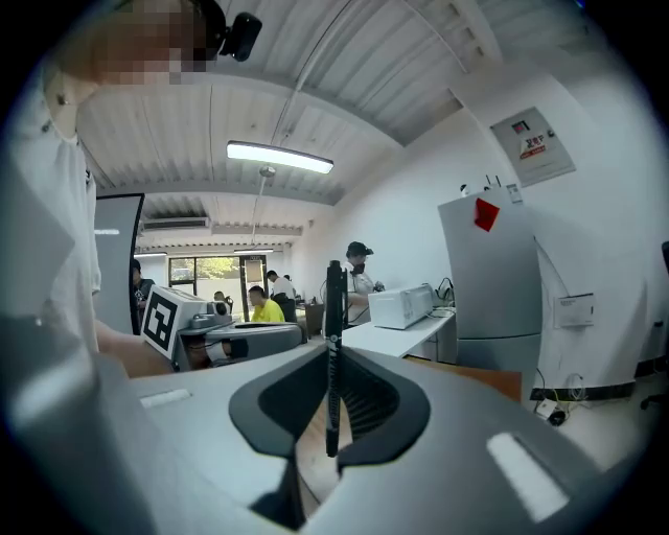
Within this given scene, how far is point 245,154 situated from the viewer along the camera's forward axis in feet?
4.16

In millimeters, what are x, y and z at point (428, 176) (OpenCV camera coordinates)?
(1039, -1032, 1500)

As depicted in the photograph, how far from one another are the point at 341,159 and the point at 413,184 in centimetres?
112.9

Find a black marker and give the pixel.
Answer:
[332, 354]

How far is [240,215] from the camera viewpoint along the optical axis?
3.19 meters

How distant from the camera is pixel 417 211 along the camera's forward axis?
1671 mm

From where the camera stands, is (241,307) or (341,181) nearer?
(341,181)

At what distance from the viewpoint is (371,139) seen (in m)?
1.75

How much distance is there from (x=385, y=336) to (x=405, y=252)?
1269mm

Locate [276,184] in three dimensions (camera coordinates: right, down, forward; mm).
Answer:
(-1032, -1427, 2453)

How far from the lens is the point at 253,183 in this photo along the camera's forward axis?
2.28 metres

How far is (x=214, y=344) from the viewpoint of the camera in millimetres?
135

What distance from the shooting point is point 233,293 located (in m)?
4.75

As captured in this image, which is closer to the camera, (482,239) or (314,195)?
(482,239)

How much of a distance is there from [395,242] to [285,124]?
1.96 meters

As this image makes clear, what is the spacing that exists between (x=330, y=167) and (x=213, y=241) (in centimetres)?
456.1

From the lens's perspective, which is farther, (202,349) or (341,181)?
(341,181)

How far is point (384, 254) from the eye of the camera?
7.000 ft
